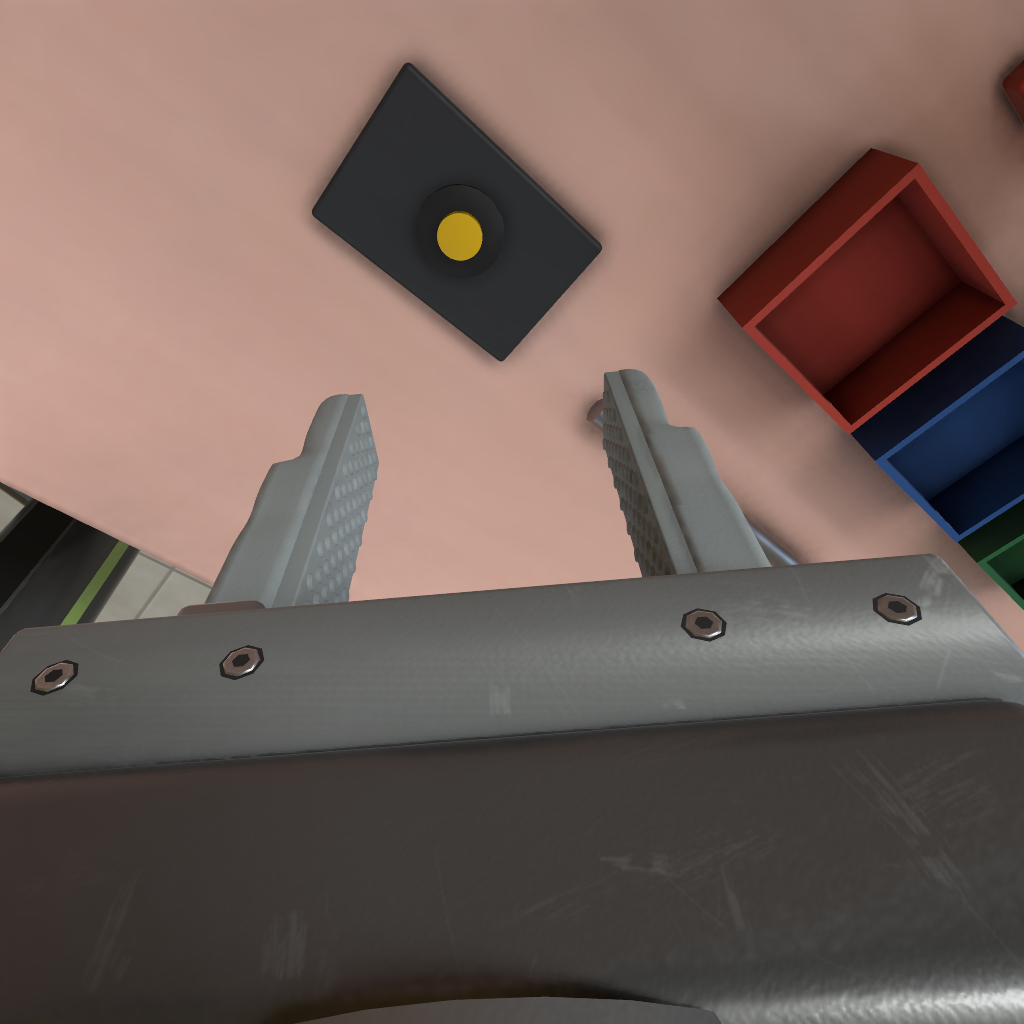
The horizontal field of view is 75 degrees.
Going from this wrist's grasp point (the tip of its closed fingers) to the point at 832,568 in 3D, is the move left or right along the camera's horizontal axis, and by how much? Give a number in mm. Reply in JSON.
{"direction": "right", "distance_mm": 43}

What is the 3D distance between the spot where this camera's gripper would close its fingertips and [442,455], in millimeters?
146

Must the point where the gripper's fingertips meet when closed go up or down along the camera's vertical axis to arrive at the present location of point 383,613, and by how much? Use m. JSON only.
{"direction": "down", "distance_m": 0.034}

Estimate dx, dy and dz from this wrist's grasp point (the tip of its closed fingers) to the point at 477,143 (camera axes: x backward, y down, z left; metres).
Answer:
(-0.063, -0.102, 0.006)

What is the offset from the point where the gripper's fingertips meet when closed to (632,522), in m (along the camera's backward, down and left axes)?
(0.030, 0.025, -0.030)

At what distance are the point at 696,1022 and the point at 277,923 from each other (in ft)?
0.100

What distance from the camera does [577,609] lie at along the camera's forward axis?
0.247ft

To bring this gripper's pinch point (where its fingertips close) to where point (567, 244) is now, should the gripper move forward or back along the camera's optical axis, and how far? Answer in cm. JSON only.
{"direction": "forward", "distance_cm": 8.4}

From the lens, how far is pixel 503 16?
21.0 cm

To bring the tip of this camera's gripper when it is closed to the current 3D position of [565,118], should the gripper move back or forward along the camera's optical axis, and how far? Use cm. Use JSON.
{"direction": "forward", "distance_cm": 6.5}

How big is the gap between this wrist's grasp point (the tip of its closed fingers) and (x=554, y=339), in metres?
0.124

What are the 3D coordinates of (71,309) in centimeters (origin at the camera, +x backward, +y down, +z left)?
(-25.9, -7.9, 17.2)

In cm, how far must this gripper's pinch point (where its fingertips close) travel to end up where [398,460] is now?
15.1

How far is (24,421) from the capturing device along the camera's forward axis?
28.7 centimetres

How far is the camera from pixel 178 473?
0.306 metres

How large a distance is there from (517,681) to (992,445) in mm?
331

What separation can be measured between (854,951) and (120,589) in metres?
1.839

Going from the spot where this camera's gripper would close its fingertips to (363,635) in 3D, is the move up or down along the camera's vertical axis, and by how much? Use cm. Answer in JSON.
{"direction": "down", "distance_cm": 3.7}

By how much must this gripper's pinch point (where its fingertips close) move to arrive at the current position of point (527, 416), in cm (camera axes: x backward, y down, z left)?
(-13.3, -2.0, -1.3)

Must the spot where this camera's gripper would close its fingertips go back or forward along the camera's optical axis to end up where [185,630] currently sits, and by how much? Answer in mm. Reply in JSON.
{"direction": "back", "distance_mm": 85}
